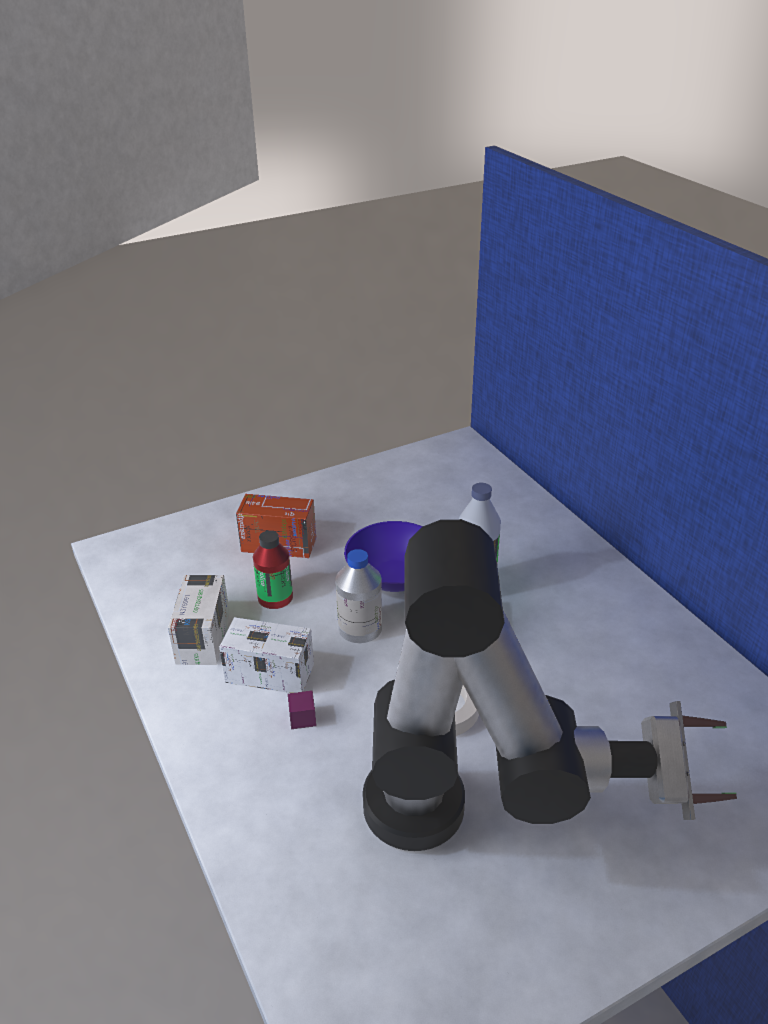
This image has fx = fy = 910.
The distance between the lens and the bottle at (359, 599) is 134 cm.
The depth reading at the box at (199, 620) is 132 cm.
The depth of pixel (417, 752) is 101 cm.
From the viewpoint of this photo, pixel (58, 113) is 480 cm away.
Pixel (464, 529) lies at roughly 93 cm from the camera.
